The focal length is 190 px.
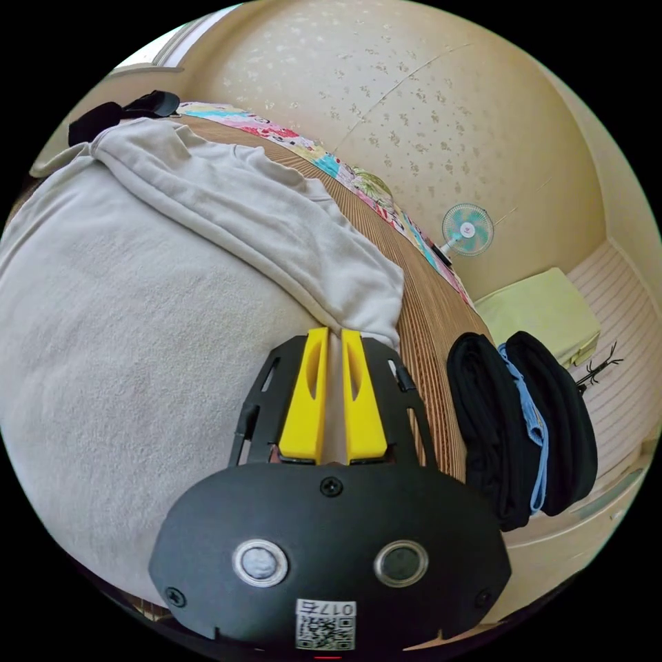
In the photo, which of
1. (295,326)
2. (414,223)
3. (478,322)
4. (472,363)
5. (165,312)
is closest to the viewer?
(165,312)

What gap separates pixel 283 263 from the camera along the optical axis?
16.9 centimetres

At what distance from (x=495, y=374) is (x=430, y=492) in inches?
14.98

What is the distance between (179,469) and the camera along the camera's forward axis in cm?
6.6

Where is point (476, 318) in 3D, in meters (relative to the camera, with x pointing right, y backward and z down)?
(0.957, -1.078, -0.135)

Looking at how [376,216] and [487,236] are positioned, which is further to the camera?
[487,236]

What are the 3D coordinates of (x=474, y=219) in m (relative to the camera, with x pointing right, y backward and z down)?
(1.162, -1.146, -0.970)

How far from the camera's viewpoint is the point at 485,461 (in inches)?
9.39

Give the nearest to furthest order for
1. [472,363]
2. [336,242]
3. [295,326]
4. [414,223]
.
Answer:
[295,326] → [336,242] → [472,363] → [414,223]

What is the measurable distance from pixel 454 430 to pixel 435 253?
62.11 inches

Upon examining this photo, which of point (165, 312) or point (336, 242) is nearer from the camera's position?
point (165, 312)

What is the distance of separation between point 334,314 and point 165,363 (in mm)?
149

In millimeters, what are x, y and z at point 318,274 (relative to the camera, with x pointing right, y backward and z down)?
(-16, -200, -69)

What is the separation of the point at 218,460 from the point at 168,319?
88 millimetres

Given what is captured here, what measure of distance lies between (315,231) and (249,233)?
4.13 inches

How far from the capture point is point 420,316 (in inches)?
15.81

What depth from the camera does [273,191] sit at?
0.220 metres

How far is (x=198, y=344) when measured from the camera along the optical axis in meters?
0.102

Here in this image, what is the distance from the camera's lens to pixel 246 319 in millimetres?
133

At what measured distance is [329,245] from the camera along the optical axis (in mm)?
237

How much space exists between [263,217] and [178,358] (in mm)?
165

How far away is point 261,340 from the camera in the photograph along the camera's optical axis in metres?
0.135

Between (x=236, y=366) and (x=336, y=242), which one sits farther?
(x=336, y=242)
